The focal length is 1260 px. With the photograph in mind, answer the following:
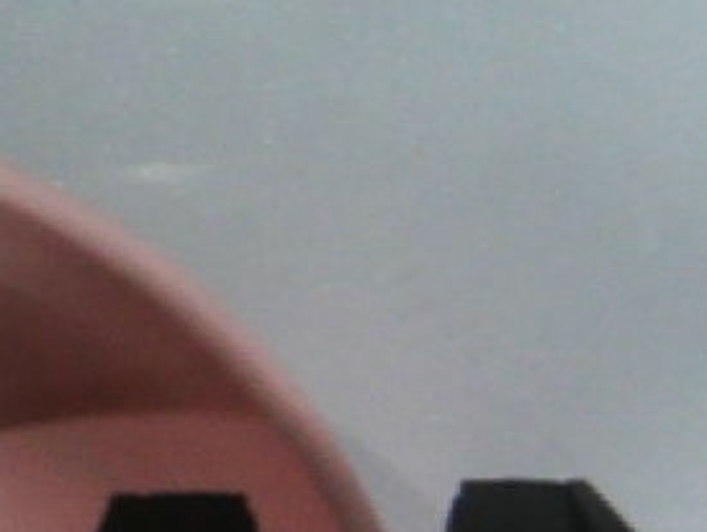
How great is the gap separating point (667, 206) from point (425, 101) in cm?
3.6

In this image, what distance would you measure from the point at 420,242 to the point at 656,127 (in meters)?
0.035

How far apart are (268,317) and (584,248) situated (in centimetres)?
4.5

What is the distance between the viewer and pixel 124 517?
0.104m

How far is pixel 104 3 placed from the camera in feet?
0.595

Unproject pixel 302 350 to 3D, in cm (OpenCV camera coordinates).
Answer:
(-0.7, 1.2, 17.8)

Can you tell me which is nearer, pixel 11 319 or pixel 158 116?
pixel 11 319

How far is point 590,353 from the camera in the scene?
0.174m

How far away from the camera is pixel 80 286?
147 millimetres

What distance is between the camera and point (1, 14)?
0.601 feet

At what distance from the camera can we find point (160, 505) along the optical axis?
4.25 inches

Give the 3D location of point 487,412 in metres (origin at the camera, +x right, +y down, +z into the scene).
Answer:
(0.018, 0.020, 0.176)

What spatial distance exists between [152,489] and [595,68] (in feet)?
0.266

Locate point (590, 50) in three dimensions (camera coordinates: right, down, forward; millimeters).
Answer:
(32, -29, 173)

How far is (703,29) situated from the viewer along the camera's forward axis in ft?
0.560

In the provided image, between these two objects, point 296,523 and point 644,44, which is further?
point 644,44

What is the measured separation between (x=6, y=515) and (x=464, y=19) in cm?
8.9

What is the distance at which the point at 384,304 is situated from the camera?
0.580ft

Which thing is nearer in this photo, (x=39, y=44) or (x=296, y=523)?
(x=296, y=523)

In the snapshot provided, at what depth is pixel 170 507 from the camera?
10.7 centimetres
